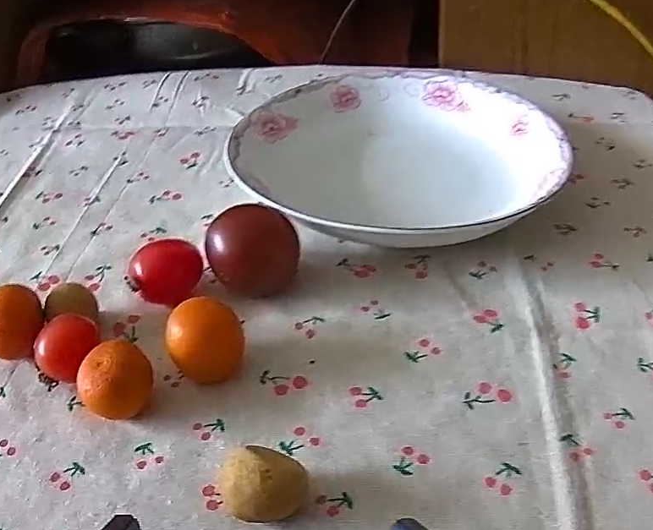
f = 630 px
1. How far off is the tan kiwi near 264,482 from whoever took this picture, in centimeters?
approximately 18.4 centimetres
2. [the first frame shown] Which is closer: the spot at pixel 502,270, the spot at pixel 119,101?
the spot at pixel 502,270
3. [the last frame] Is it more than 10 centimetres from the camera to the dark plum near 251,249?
yes
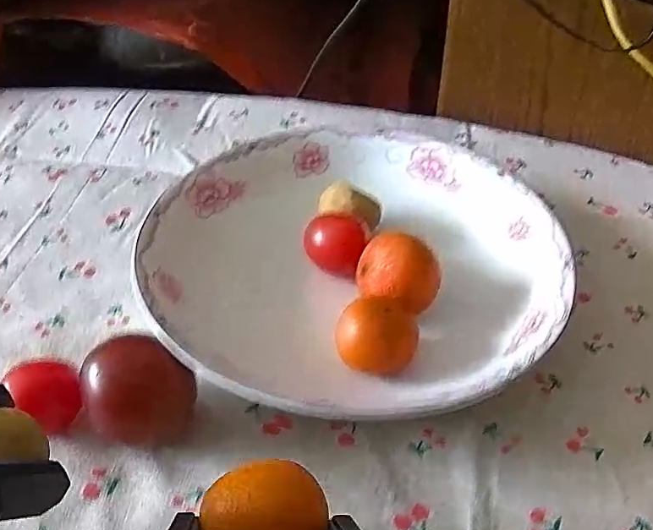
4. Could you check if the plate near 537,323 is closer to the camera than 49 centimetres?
yes
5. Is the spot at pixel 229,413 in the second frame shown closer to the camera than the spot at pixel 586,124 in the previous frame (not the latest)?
yes
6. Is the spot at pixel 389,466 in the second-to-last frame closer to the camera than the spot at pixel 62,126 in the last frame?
yes
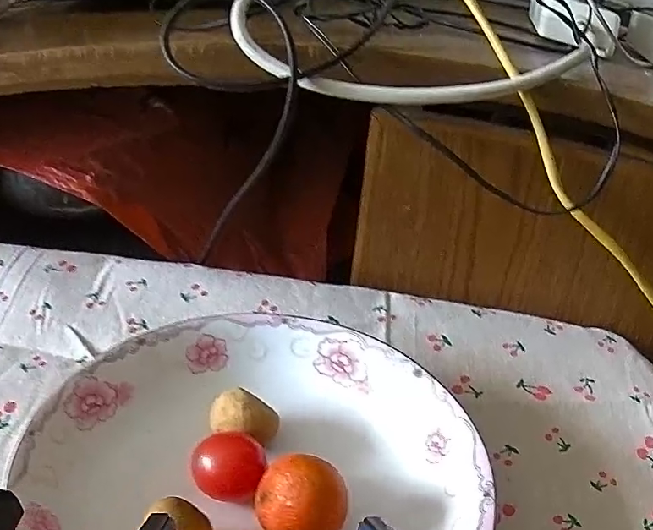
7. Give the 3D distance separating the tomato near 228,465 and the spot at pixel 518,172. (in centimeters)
approximately 20.3 centimetres
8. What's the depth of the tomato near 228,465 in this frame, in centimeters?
approximately 22.3 centimetres
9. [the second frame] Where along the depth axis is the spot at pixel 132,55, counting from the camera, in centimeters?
approximately 47.5 centimetres
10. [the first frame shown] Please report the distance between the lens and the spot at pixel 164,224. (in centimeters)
approximately 33.8 centimetres
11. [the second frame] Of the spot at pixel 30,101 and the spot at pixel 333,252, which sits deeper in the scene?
the spot at pixel 30,101
